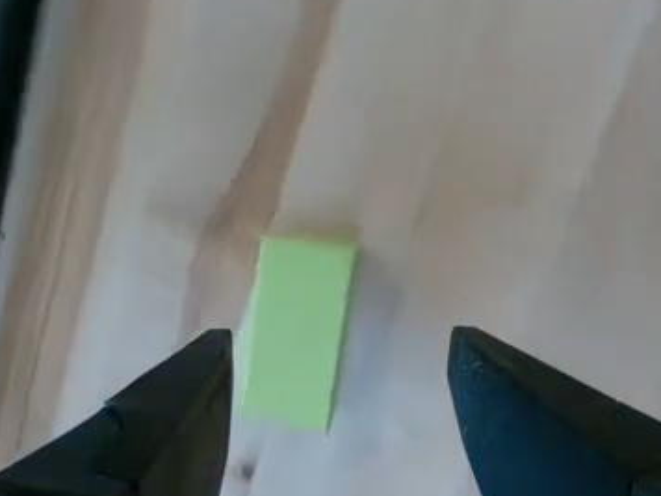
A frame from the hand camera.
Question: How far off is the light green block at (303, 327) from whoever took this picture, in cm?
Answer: 19.8 centimetres

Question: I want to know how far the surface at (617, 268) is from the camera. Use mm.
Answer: 190 millimetres

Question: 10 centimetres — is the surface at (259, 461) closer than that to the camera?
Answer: no

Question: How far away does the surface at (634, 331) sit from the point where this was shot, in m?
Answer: 0.193 metres

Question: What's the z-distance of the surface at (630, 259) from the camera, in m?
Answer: 0.190 metres

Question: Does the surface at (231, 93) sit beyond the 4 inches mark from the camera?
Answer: yes

